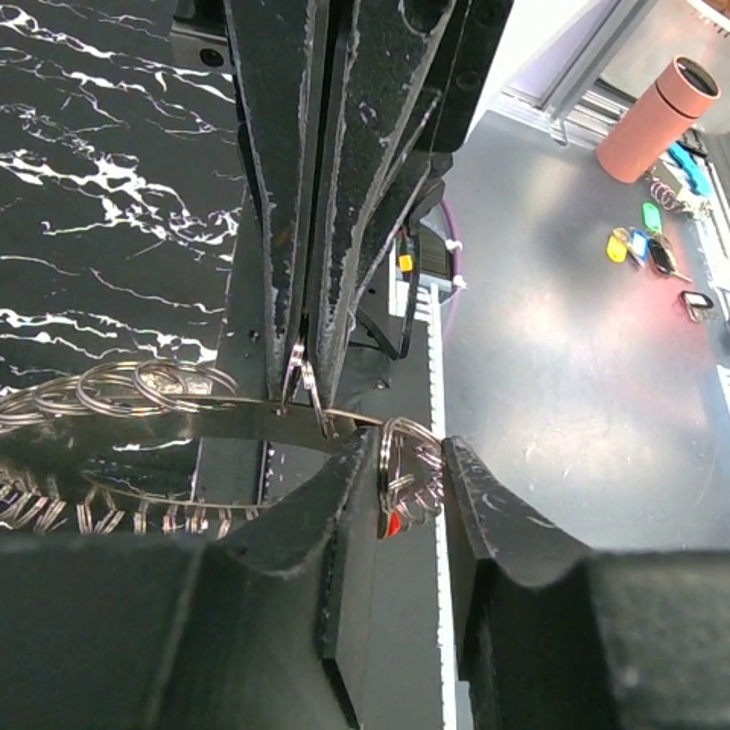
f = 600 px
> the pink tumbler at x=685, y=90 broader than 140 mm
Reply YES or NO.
NO
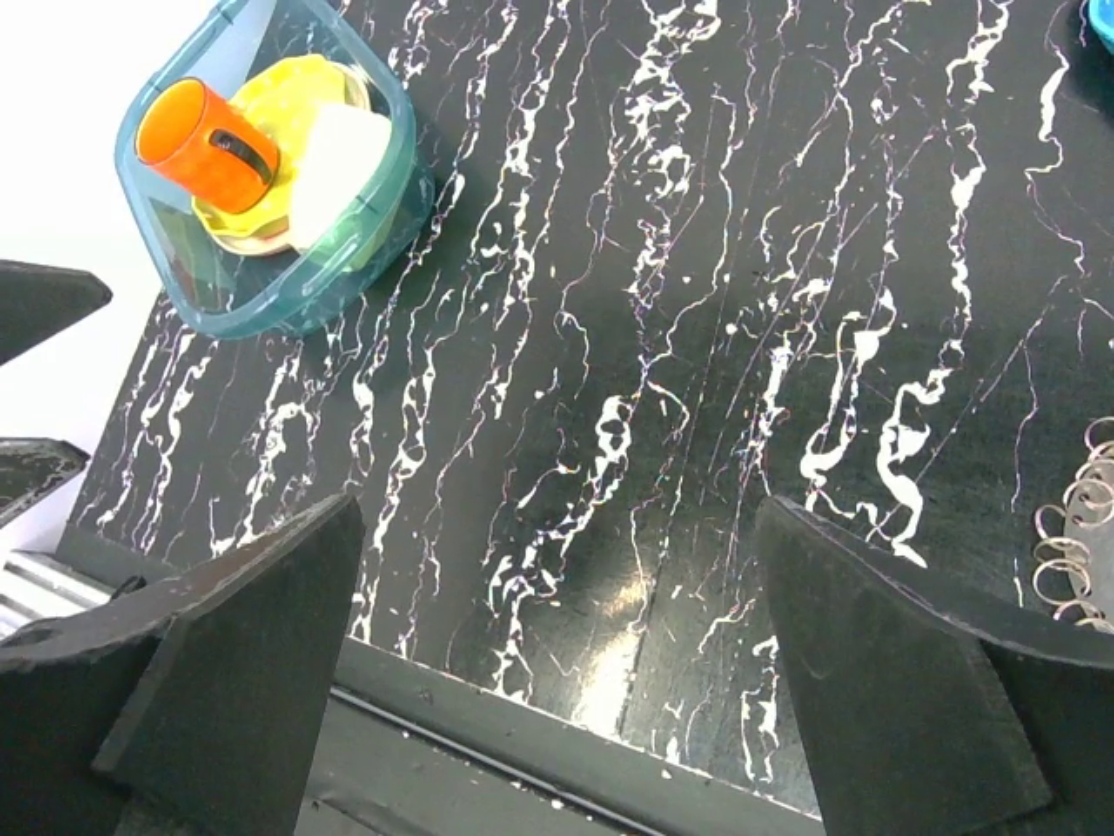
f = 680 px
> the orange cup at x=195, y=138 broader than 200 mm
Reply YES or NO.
NO
